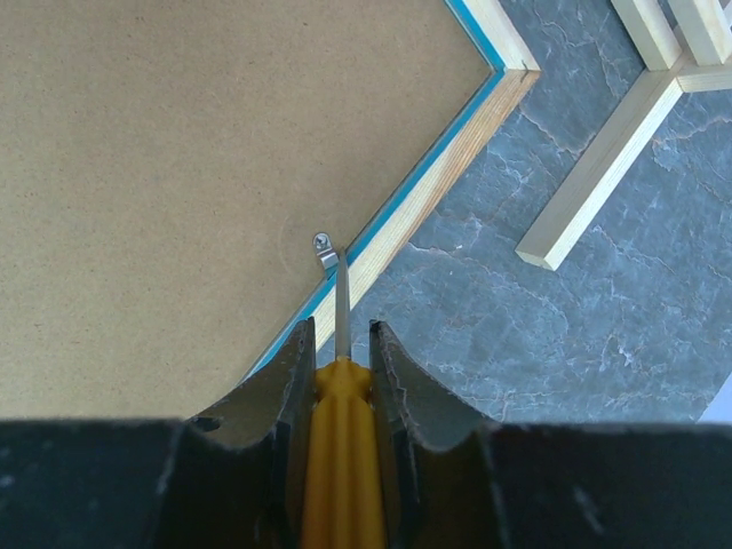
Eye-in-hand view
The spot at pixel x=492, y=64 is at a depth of 0.233 metres.
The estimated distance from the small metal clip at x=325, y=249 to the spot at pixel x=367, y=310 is 0.045 metres.
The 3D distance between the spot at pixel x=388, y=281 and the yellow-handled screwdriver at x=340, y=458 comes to 0.162 metres.
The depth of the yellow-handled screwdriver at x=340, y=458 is 0.090 metres.
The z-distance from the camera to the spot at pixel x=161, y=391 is 0.202 metres.
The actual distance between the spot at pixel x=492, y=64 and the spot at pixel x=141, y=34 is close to 0.152 metres.
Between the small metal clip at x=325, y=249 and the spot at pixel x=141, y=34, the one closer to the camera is the spot at pixel x=141, y=34.
